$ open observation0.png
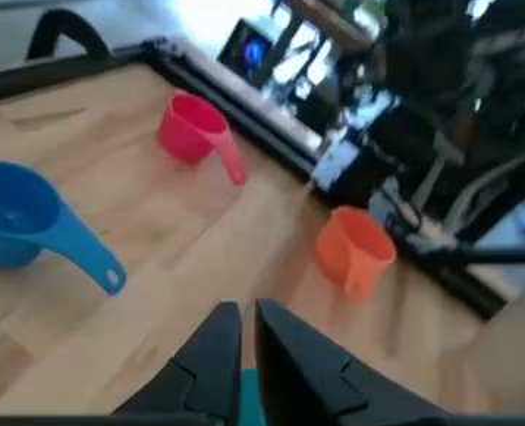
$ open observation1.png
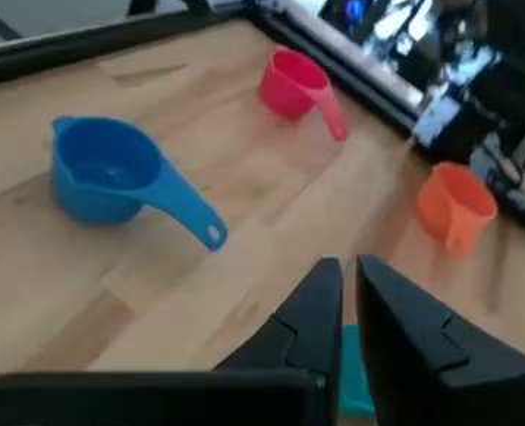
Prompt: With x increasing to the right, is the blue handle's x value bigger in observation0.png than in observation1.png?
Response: no

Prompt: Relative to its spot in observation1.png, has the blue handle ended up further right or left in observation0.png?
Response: left

